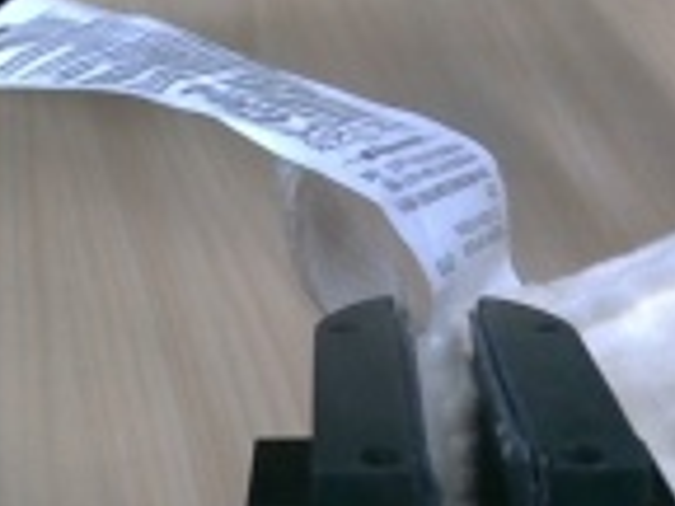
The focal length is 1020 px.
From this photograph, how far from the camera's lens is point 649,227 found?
211 mm

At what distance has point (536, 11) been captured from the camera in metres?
0.26

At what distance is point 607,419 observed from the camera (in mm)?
81

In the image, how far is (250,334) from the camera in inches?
8.26

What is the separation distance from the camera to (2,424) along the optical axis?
20.5 centimetres

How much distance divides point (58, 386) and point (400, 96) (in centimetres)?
10.7

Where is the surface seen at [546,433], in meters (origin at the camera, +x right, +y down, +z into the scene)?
(0.016, 0.014, 0.079)

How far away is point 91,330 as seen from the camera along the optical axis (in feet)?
0.71

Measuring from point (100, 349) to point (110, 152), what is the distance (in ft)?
0.20

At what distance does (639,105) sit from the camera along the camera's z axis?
23.4cm

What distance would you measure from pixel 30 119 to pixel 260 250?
0.08 m

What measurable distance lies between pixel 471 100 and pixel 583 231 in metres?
0.05

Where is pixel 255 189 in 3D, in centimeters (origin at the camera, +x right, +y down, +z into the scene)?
(-1.9, -1.4, 23.6)

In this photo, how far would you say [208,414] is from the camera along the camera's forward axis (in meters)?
0.20
